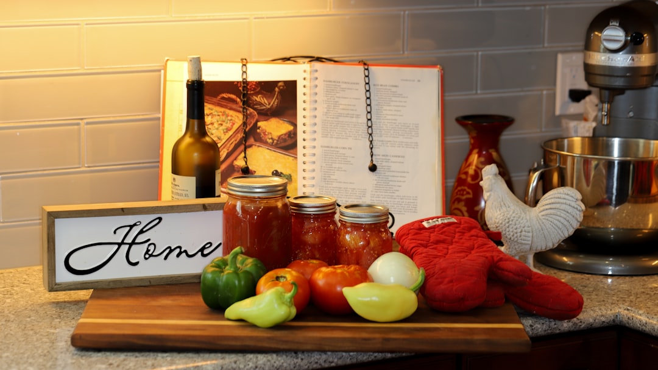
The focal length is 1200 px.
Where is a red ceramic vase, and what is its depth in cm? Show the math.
Location: (477, 162)
Endpoints: (466, 216), (488, 114)
Size in pixels = sqrt((488 - 466)^2 + (216 - 114)^2) = 104 px
Real size: about 17.4 cm
Depth = focal length * real size / size in pixels = 1200 * 17.4 / 104 = 200.8 cm
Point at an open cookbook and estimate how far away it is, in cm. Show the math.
Location: (322, 128)
Endpoints: (162, 103), (443, 150)
Size in pixels = sqrt((443 - 162)^2 + (150 - 103)^2) = 285 px
Real size: about 46.0 cm
Depth = focal length * real size / size in pixels = 1200 * 46.0 / 285 = 193.7 cm
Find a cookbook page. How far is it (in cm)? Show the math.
Location: (390, 138)
Endpoints: (348, 64), (415, 219)
Size in pixels = sqrt((415 - 348)^2 + (219 - 64)^2) = 169 px
Real size: about 27.2 cm
Depth = focal length * real size / size in pixels = 1200 * 27.2 / 169 = 193.1 cm
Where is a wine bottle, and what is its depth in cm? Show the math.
Location: (195, 147)
Endpoints: (195, 56), (195, 197)
Size in pixels = 197 - 56 = 141 px
Real size: about 20.9 cm
Depth = focal length * real size / size in pixels = 1200 * 20.9 / 141 = 177.9 cm
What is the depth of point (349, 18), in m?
2.043
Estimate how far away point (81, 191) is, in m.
1.942
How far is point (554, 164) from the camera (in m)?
1.863
